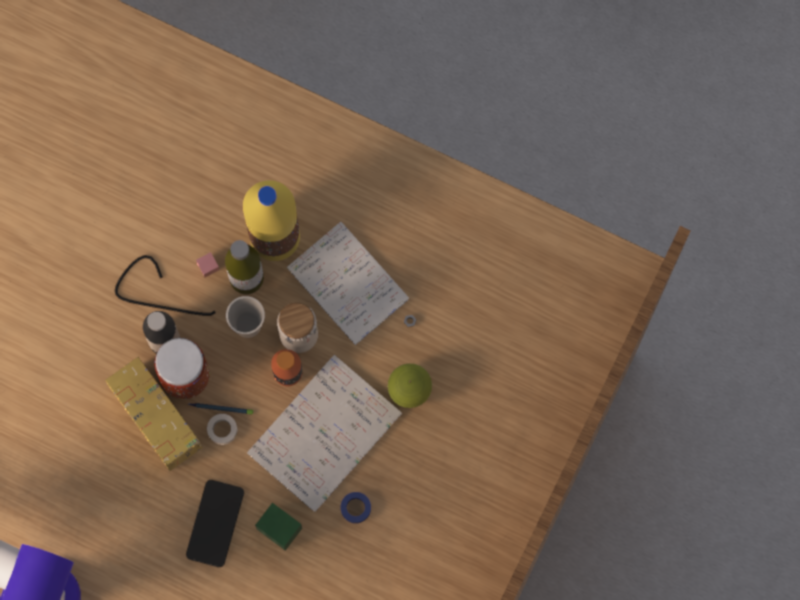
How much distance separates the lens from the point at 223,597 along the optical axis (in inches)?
194.07

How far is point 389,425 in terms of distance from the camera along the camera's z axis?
4977 mm

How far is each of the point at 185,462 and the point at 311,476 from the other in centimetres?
21.9

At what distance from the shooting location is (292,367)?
4907 mm

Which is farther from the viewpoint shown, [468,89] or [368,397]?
[468,89]

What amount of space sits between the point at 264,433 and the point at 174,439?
16.3 cm

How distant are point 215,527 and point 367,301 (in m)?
0.472

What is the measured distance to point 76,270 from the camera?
16.544ft

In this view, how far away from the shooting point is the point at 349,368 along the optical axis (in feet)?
16.393

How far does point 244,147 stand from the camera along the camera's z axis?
5087 mm

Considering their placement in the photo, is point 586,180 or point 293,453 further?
point 586,180

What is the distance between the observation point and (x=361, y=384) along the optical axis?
16.375 feet

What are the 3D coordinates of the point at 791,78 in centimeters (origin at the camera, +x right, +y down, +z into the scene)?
(82.2, -46.5, 606.7)

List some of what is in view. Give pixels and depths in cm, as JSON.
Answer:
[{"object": "bottle", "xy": [271, 220], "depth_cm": 479.8}]

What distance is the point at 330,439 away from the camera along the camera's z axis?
4.972 m

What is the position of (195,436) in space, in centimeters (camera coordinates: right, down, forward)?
(-34.8, 23.2, 491.2)

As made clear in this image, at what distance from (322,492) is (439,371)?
0.293 m
